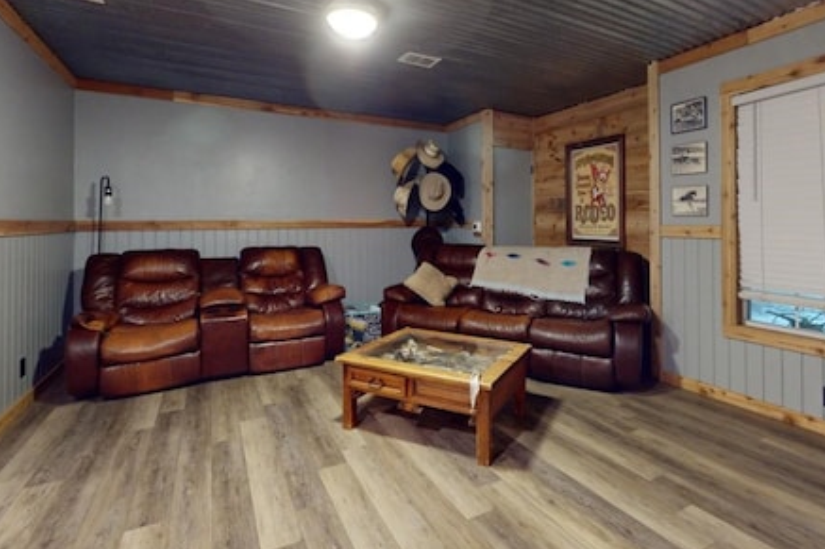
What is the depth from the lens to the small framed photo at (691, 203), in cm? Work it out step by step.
Edges: (670, 201), (708, 201)
Physical size across the line of sight ≈ 29.2 cm
Size in pixels = 708 - 670 = 38 px
Focal length ≈ 460 px
Distance from the camera = focal length · physical size / size in pixels = 460 · 29.2 / 38 = 353.5 cm
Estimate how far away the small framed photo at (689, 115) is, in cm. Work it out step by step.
Edges: (669, 115), (708, 115)
Physical size across the line of sight ≈ 29.5 cm
Size in pixels = 708 - 669 = 39 px
Distance from the camera = focal length · physical size / size in pixels = 460 · 29.5 / 39 = 347.9 cm
